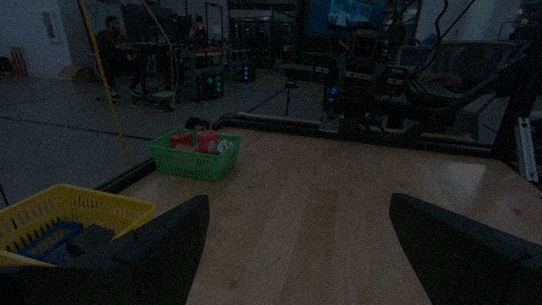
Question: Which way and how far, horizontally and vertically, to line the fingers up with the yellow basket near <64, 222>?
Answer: Adjust 27.6 cm left and 14.2 cm down.

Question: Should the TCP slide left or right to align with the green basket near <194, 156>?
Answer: Left.

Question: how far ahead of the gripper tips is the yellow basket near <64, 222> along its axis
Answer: That'd be 19.7 cm.

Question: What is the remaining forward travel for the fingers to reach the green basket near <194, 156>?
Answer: That'd be 35.8 cm.

